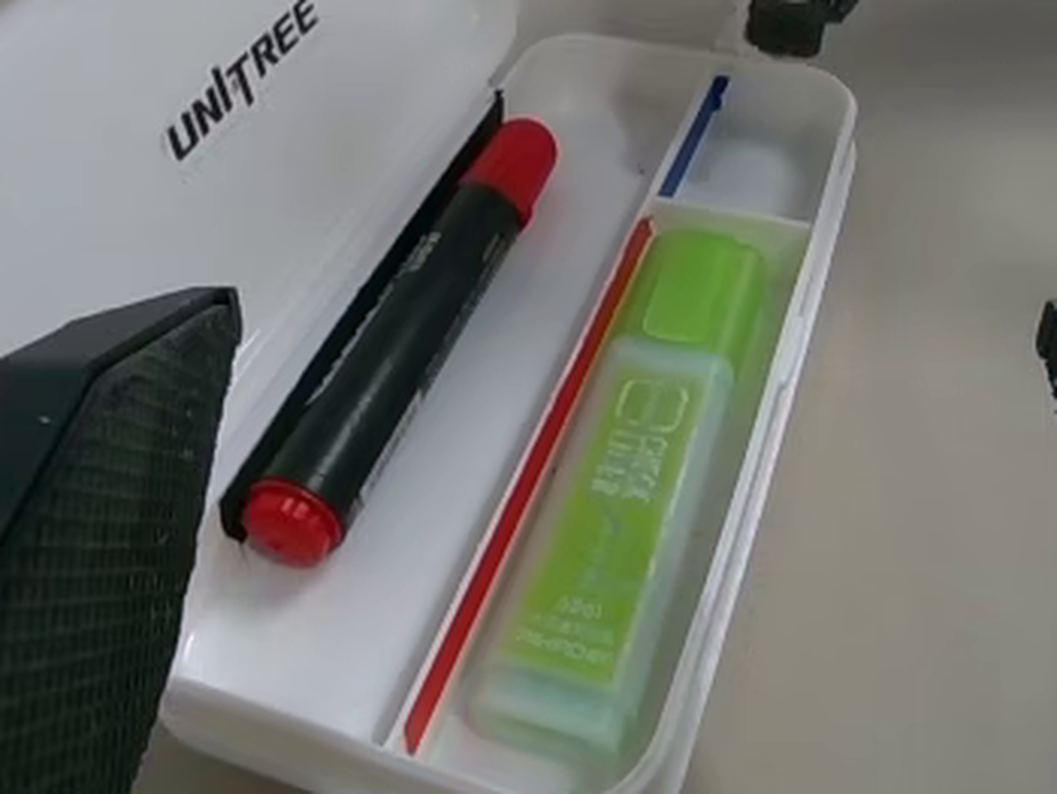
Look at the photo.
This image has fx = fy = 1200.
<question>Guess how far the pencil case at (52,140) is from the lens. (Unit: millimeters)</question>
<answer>176</answer>
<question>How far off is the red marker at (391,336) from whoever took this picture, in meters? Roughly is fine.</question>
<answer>0.22</answer>
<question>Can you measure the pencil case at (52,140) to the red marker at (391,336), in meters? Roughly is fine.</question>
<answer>0.07</answer>
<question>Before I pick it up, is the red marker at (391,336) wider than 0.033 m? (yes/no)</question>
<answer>No.</answer>
